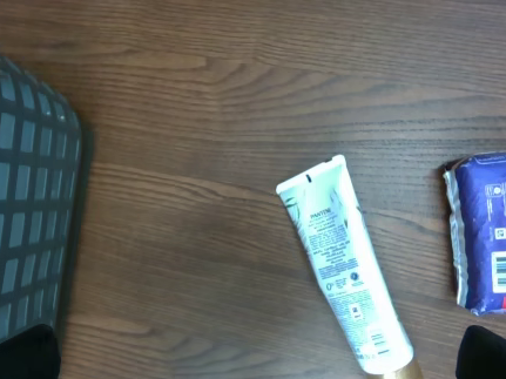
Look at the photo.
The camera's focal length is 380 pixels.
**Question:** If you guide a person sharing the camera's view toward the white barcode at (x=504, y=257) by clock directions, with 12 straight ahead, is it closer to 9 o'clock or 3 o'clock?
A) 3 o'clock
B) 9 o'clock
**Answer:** A

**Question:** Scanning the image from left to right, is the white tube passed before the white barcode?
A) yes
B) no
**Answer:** A

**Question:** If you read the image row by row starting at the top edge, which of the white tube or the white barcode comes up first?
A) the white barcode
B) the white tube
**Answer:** B

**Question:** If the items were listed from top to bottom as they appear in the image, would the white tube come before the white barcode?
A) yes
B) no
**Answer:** A

